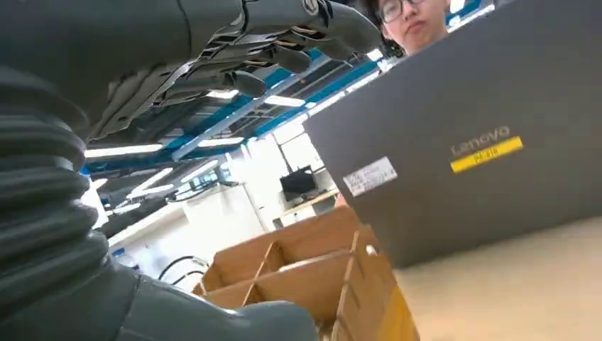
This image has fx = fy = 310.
Calculate the distance from the surface at x=392, y=108 to the surface at x=444, y=221. Reply in plain English. -> Measured point to point, the surface at x=392, y=108 and the surface at x=444, y=221 are 16.0 cm apart.
Of the surface at x=411, y=68 and the surface at x=150, y=209, which has the smaller depth? Reply in plain English. -> Comparing how far the surface at x=411, y=68 and the surface at x=150, y=209 are from the camera, the nearer is the surface at x=411, y=68.
Estimate how far from the lens the surface at x=392, y=108 is. Reply in plain English. -> The camera sees the surface at x=392, y=108 at a depth of 36.5 cm.
What's the as-the-crow-flies distance from the surface at x=150, y=209 to the surface at x=410, y=172? Reply in plain English. -> The distance separating the surface at x=150, y=209 and the surface at x=410, y=172 is roughly 60.2 cm.
What's the z-distance of the surface at x=444, y=170 from the camera? Reply in plain English. -> The distance between the lens and the surface at x=444, y=170 is 37.0 cm.
dist the surface at x=444, y=170 to the surface at x=411, y=68? Reply in plain English. -> From the surface at x=444, y=170 to the surface at x=411, y=68 it is 12.9 cm.
Is the surface at x=444, y=221 more distant from the camera than 20 cm? (yes/no) -> Yes.
